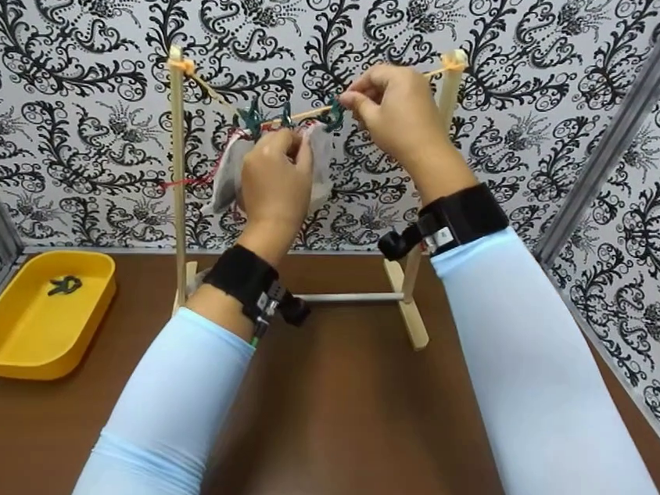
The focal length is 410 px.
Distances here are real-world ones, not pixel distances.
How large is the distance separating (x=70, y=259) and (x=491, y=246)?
75.0 centimetres

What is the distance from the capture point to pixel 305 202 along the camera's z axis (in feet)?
1.606

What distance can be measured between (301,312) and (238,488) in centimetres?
27.2

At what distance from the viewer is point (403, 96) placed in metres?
0.450

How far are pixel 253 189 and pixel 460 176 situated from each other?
0.227m

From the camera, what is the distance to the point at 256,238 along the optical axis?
0.448 metres

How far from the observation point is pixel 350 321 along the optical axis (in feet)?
2.501

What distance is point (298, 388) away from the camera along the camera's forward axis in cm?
65.3

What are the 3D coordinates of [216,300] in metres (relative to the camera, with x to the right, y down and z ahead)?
(-0.116, 0.054, 0.409)

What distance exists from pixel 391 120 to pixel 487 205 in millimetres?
134

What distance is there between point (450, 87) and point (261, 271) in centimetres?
35.1

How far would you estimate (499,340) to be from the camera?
0.386m

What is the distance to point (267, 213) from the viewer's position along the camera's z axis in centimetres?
46.1

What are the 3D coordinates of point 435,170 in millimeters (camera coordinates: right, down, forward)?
(109, -80, 434)

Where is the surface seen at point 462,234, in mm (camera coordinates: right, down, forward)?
(127, -13, 410)

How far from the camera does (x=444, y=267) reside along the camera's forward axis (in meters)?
0.422

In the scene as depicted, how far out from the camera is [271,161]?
44.8cm

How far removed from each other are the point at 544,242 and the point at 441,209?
0.685 meters
